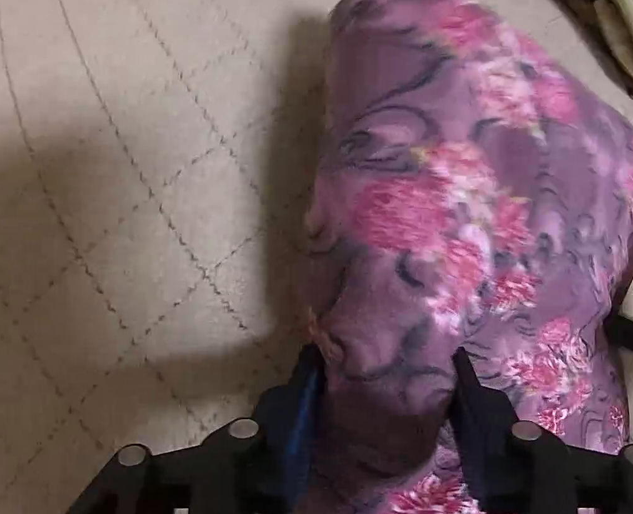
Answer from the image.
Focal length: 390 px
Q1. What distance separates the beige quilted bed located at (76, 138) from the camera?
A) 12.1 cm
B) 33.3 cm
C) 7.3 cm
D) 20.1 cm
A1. A

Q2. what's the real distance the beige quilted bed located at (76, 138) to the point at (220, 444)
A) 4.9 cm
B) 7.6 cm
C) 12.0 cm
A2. C

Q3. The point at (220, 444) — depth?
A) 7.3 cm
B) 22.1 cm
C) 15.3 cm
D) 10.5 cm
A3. A

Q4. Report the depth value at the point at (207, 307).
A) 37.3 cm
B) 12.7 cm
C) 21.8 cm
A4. B

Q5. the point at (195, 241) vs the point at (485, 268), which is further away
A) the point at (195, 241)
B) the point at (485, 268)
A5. A

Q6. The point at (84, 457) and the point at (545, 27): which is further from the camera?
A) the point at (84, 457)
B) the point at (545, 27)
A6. B

